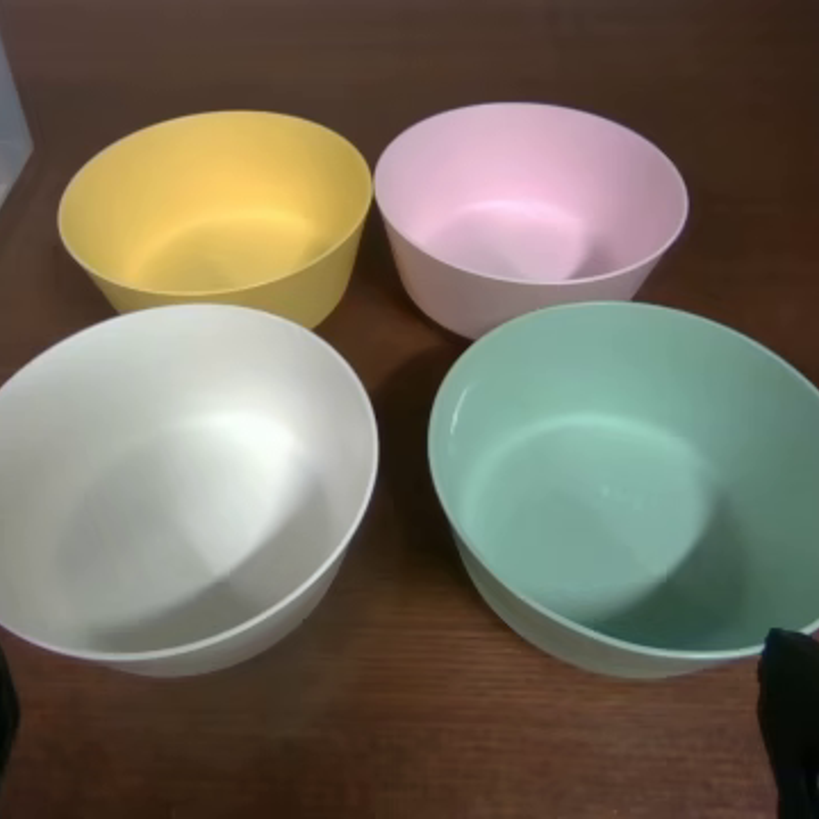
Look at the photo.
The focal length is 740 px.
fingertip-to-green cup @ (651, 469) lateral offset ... 4 inches right
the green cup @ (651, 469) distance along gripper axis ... 6 inches
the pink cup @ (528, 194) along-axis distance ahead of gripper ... 11 inches
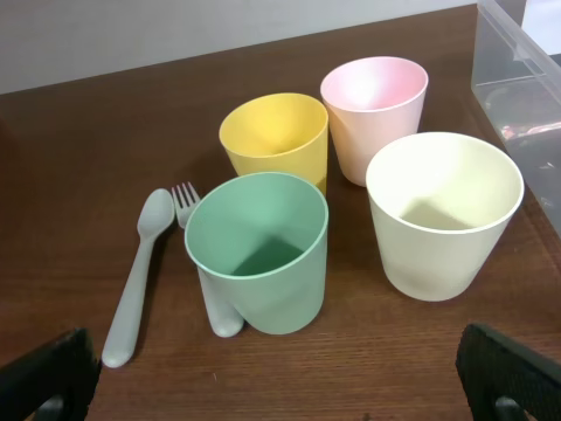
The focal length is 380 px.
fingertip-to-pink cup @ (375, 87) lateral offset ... 3 inches right
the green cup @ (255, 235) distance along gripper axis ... 6 inches
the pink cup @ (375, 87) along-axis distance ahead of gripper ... 10 inches
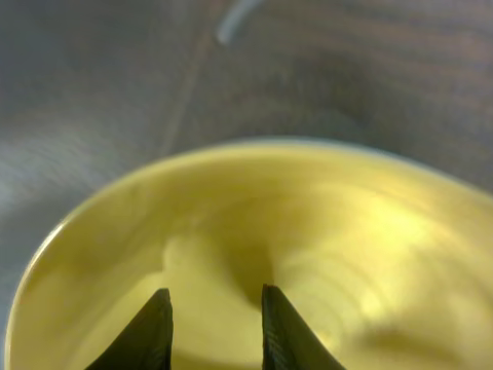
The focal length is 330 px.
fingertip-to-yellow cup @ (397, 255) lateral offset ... 2 inches right
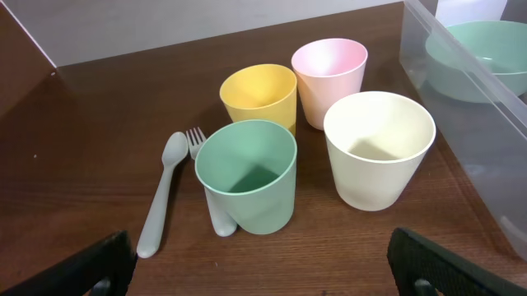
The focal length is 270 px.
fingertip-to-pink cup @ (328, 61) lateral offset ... 3 inches right
